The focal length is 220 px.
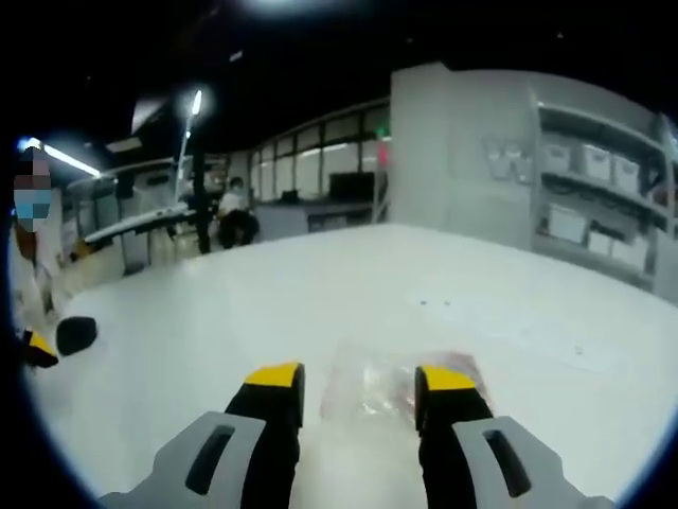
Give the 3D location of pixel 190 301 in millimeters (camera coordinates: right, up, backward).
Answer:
(-250, -58, -271)

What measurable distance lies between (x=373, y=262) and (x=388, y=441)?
1.278 ft

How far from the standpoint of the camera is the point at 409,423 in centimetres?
12.6

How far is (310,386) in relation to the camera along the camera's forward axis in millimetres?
160

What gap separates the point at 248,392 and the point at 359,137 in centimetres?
435.5

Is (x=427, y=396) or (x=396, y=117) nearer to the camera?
(x=427, y=396)

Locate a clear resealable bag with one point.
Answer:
(384, 384)

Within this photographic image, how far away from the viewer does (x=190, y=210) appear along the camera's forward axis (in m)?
0.40

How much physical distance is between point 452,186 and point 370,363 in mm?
2803

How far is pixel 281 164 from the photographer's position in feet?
15.89

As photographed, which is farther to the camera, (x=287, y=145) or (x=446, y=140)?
(x=287, y=145)

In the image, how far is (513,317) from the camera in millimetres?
254

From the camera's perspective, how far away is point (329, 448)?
0.11 metres

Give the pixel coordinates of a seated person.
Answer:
(235,212)

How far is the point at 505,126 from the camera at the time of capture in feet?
6.20

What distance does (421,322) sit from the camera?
0.26 m

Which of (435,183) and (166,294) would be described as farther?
(435,183)

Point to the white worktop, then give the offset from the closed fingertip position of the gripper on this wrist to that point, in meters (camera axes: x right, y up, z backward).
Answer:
[509,318], offset (0.207, -0.022, -0.124)

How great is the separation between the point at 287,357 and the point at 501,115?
3189mm

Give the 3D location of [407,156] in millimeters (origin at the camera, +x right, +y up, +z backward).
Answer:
(708, 1416, -2654)
